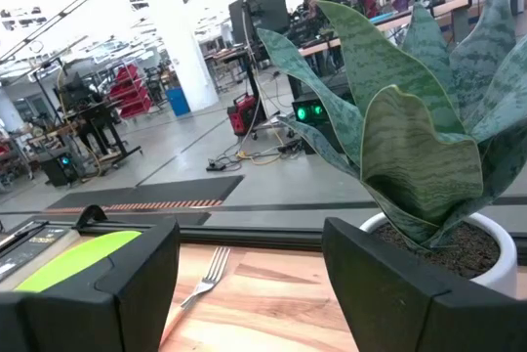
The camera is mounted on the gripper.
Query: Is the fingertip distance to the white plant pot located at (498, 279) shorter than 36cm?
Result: Yes
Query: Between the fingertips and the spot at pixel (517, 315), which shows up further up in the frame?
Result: In the frame, the fingertips appear further up.
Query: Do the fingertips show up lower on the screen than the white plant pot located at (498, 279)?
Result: No.
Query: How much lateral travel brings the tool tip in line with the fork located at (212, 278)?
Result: 2.7cm to the left.
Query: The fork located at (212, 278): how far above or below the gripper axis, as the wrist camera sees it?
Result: Jog 19.3cm down.
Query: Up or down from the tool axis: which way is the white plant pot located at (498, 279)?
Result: It's down.
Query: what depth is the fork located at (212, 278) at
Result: 38.6cm, roughly.
